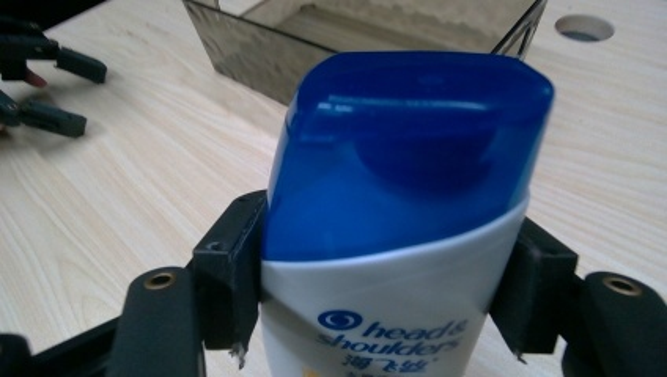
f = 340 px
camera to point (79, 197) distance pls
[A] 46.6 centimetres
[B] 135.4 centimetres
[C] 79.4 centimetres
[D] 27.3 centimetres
D
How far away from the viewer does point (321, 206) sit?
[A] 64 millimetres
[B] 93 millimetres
A
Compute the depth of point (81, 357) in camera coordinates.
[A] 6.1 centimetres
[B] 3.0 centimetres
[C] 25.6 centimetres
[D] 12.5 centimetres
A
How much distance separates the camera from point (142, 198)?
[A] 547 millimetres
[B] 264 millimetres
B
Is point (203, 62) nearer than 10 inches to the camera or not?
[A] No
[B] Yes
A
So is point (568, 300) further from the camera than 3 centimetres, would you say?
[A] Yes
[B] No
A
